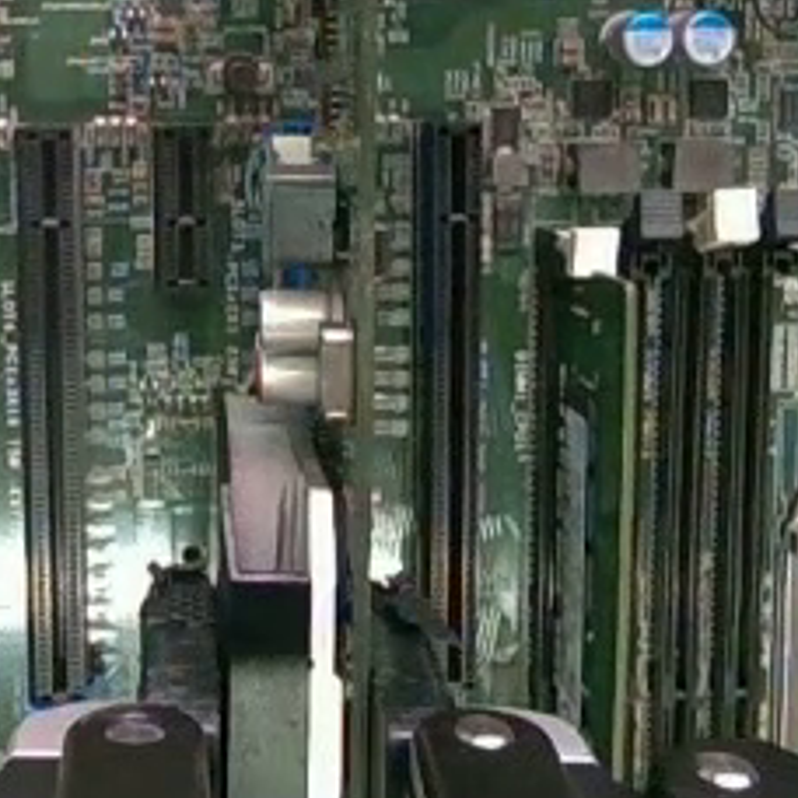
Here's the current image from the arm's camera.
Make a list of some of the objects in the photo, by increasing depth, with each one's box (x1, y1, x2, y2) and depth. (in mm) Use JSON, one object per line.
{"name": "black PCIe slot", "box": [413, 126, 483, 682], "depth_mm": 208}
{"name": "blue capacitor", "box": [602, 10, 676, 70], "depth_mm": 209}
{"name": "blue capacitor", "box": [676, 10, 738, 70], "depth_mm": 210}
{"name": "black RAM slot", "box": [150, 126, 217, 290], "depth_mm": 210}
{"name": "black PCIe slot", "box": [14, 130, 88, 700], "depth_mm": 214}
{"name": "black RAM slot", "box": [696, 248, 777, 738], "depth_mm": 221}

